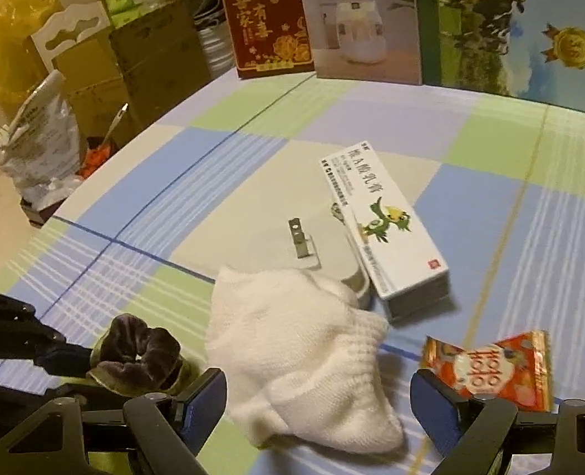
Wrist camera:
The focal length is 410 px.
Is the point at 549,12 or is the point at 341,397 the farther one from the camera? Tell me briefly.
Probably the point at 549,12.
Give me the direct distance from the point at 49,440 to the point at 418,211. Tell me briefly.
My estimate is 0.263 m.
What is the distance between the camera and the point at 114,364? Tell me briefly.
About 0.187 m from the camera.
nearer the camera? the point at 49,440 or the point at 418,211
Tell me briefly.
It looks like the point at 49,440 is nearer.
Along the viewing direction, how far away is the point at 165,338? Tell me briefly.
Roughly 0.204 m from the viewpoint.
